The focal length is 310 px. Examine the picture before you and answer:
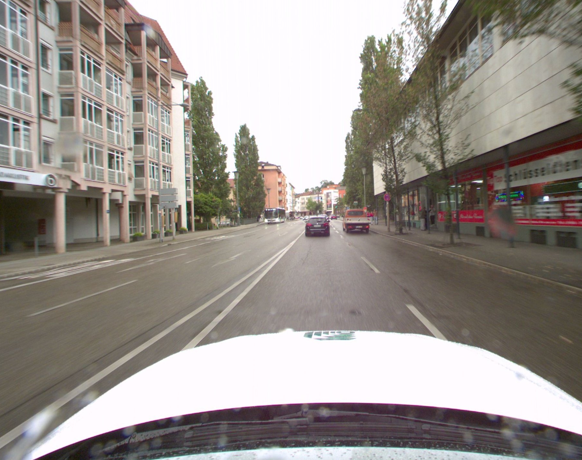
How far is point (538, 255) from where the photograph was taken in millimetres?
8728

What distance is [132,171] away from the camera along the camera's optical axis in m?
27.9

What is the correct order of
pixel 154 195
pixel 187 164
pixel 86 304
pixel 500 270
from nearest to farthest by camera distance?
pixel 86 304 → pixel 500 270 → pixel 154 195 → pixel 187 164

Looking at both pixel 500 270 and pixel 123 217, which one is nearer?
pixel 500 270

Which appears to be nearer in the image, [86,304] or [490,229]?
[86,304]

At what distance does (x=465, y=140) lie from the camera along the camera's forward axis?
12.0 meters

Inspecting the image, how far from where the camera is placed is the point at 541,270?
6.78 m

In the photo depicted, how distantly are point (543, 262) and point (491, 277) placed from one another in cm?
223

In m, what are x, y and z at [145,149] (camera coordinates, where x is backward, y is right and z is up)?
(-27.70, -12.04, 6.80)

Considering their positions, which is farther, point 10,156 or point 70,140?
point 70,140

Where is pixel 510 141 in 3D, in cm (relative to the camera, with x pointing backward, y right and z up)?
(-1009, 777, 307)

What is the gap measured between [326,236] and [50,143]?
57.7 feet

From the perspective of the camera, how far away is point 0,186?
55.9 ft

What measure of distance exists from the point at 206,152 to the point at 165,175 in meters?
23.5

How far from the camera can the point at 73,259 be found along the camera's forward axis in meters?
16.8

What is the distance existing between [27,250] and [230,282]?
848 inches

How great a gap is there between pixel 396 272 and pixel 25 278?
40.9 ft

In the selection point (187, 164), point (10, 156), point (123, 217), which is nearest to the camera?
point (10, 156)

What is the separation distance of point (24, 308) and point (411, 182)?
22.0m

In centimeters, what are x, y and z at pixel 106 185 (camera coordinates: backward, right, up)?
(-2271, -1231, 308)

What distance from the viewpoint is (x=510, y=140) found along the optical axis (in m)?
10.1

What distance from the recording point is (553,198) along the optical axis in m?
10.3

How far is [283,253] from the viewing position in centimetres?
1298
